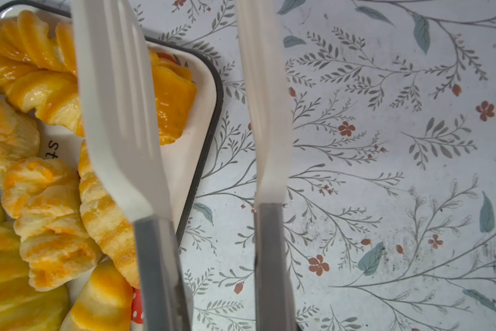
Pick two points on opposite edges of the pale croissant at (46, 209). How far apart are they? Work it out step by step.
Physical size ≈ 10.6 cm
Edges: (29, 158), (69, 279)
Apparent size = sqrt((69 - 29)^2 + (279 - 158)^2) = 127 px
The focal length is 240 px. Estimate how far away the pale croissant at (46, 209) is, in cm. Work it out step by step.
Depth = focal length * physical size / apparent size = 240 * 10.6 / 127 = 20.0 cm
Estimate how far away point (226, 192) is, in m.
0.244
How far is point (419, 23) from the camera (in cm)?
23.8
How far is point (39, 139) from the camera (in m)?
0.248
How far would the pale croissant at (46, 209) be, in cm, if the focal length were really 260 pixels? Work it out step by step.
Depth = focal length * physical size / apparent size = 260 * 10.6 / 127 = 21.7 cm
